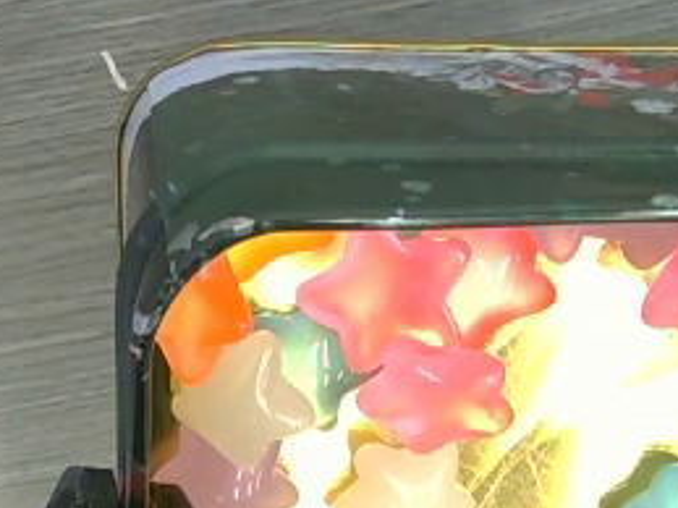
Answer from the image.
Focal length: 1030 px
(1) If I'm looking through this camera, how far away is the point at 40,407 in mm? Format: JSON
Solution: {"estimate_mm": 266}
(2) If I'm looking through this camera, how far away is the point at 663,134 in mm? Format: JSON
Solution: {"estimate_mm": 136}
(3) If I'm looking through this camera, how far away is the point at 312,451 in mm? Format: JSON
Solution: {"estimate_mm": 155}
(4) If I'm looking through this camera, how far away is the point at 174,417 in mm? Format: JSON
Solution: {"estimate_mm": 145}
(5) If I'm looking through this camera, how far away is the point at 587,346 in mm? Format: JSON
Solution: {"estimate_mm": 164}
